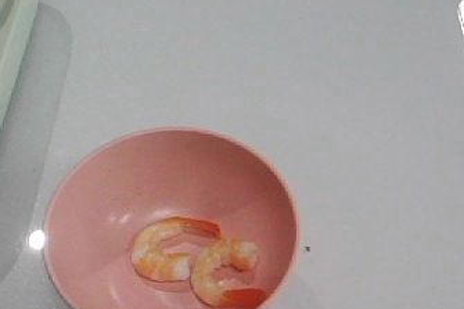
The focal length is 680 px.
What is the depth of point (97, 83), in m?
0.496
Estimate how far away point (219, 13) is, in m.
0.544
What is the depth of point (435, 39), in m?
0.531
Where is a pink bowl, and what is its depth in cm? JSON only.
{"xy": [148, 176], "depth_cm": 40.4}
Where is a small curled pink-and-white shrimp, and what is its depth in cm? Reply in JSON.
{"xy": [155, 263], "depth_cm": 39.6}
